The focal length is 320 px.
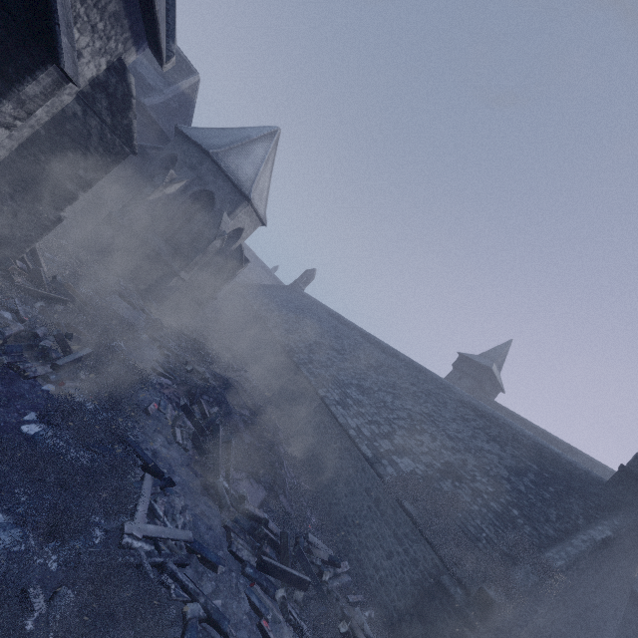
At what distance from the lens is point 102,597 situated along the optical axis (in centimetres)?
413

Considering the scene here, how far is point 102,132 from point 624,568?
22.2 metres

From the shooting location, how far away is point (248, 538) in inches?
300

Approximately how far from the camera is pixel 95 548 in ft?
15.3

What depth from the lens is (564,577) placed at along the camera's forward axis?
8.52m

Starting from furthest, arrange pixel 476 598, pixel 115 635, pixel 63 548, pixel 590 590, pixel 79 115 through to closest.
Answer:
pixel 590 590, pixel 476 598, pixel 79 115, pixel 63 548, pixel 115 635

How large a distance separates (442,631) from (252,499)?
5799 mm

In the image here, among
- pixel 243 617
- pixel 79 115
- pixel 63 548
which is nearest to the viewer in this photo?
pixel 63 548

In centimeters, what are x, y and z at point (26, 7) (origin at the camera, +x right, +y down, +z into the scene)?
(-345, -368, 377)

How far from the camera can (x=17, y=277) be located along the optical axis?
8.24 meters

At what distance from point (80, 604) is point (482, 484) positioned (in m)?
12.7

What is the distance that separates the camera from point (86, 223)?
15.6 m

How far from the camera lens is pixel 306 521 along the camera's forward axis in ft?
34.3

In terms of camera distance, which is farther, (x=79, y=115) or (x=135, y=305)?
(x=135, y=305)

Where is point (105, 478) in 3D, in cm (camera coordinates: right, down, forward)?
(-377, 282, 562)

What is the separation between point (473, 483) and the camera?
40.0 feet

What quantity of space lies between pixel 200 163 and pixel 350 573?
1799 centimetres

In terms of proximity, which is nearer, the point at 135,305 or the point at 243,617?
the point at 243,617

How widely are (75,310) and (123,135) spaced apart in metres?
5.41

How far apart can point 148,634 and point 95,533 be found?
167 centimetres

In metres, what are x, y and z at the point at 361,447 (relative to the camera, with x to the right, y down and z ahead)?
(1.81, 5.48, 13.65)

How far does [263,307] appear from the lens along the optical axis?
115 feet

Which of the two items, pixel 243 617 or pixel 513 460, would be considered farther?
pixel 513 460
